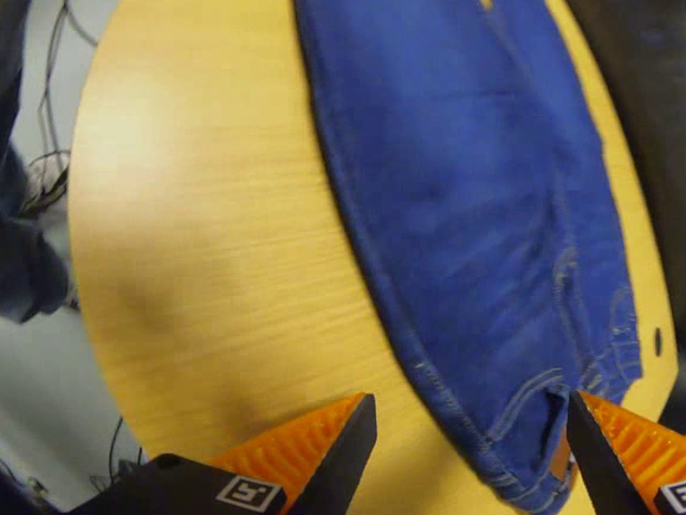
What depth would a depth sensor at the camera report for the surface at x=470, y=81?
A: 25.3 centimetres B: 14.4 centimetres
A
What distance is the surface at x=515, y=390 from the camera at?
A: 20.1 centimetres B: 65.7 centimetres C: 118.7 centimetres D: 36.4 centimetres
A
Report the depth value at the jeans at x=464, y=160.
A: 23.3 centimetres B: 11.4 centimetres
A
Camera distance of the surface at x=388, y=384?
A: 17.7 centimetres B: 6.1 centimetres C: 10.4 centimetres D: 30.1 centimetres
A
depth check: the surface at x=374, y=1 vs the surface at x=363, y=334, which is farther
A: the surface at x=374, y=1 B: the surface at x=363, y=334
A
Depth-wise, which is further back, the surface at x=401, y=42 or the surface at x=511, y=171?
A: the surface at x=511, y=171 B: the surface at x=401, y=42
A
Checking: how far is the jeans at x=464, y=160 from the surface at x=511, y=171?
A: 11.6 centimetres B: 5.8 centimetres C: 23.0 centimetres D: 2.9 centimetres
B
